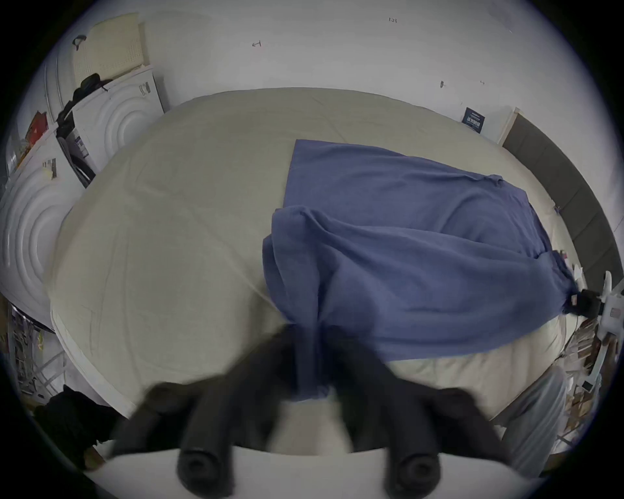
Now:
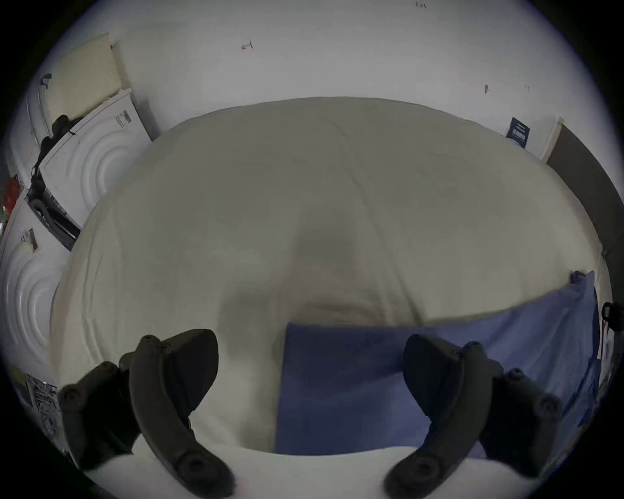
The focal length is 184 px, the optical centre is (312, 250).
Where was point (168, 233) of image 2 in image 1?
[224, 134]
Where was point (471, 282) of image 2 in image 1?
[381, 146]
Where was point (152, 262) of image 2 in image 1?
[214, 143]
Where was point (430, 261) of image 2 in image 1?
[359, 138]
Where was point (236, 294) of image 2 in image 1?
[273, 141]
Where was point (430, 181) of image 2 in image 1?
[366, 123]
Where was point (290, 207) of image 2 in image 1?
[296, 124]
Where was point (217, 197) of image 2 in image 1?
[254, 123]
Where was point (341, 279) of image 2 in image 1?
[318, 138]
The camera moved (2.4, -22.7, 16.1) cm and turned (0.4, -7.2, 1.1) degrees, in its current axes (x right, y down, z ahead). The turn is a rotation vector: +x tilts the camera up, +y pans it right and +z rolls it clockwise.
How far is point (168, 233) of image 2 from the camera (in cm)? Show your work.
Same point in image 1: (224, 134)
Lens distortion: too large to triangulate
Estimated depth ≈ 18.5 cm
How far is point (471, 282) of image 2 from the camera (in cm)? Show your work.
Same point in image 1: (381, 146)
Lens distortion: too large to triangulate
Estimated depth ≈ 12.0 cm
